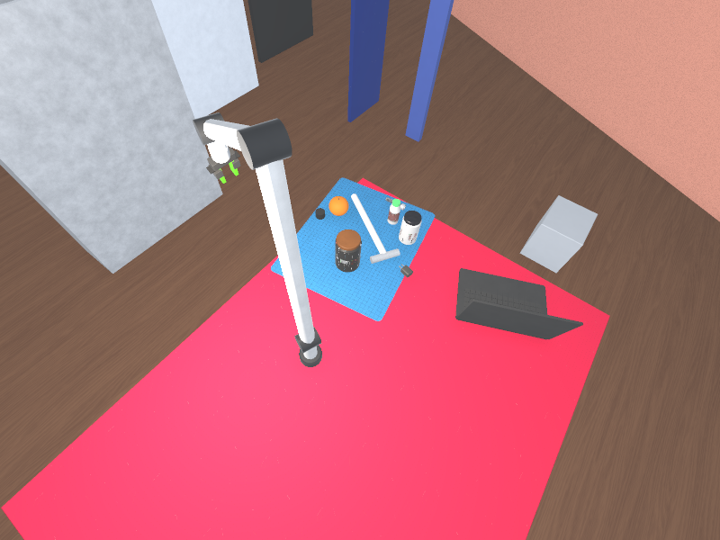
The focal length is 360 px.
What depth does the camera see the laptop at x=510, y=297 at in feet?
About 4.1 feet from the camera.

From the camera, how far is the jar at x=347, y=250 in feet?
It's 3.9 feet away.

what is distance of the surface at x=690, y=370 to the camera
Use feet.
Roughly 6.9 feet from the viewpoint.

depth of the surface at x=489, y=300
Use feet.
Its depth is about 4.1 feet.

how far away is the surface at x=353, y=236 from the camera in this shot
Use feet.
The surface at x=353, y=236 sits about 3.9 feet away.

I need to know: is the bottle at x=394, y=211 nearer the camera than the surface at x=280, y=228 is? Yes or no?
no

Let me know the depth of the hammer at x=373, y=235. Use feet.
Around 4.5 feet.

Let me know whether the surface at x=515, y=248 is farther from the camera than 5 feet. Yes or no?
yes

